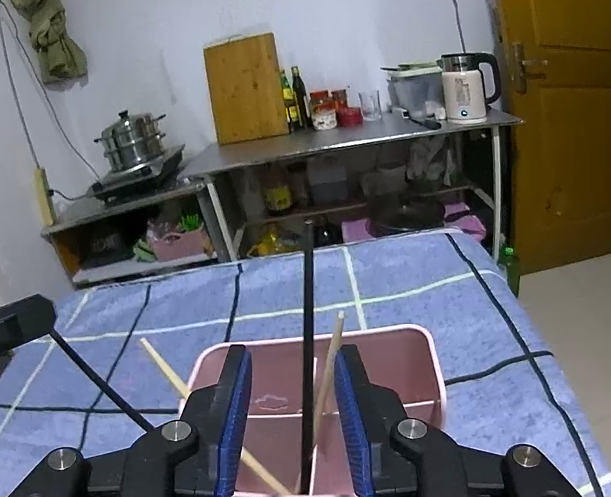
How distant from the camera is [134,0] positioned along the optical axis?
1307 mm

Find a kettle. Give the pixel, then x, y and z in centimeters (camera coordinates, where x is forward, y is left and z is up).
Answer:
(463, 85), at (107.9, -50.8, 52.3)

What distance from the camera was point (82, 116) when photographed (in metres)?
1.532

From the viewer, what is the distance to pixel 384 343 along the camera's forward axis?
9.12 inches

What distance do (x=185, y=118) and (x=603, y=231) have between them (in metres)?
2.011

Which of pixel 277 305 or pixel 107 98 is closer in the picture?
pixel 277 305

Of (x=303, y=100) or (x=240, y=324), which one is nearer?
(x=240, y=324)

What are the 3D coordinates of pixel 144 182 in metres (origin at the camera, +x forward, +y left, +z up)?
(1.249, 0.560, 0.234)

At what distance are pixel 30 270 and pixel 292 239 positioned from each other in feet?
3.697

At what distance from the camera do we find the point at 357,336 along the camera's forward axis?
0.760ft

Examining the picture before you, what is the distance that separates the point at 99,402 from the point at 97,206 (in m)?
1.130

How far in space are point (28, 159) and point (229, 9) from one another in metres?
1.026

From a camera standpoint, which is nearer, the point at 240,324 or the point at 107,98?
the point at 240,324

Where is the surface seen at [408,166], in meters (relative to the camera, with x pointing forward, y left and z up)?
(1.515, -0.423, 0.336)

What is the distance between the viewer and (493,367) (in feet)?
1.092

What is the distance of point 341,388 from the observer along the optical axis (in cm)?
10.3

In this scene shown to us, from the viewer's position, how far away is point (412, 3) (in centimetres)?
133.1

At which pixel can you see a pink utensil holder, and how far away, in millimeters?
[392,372], 237 millimeters

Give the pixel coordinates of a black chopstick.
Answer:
(308,341)

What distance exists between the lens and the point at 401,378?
0.238 meters
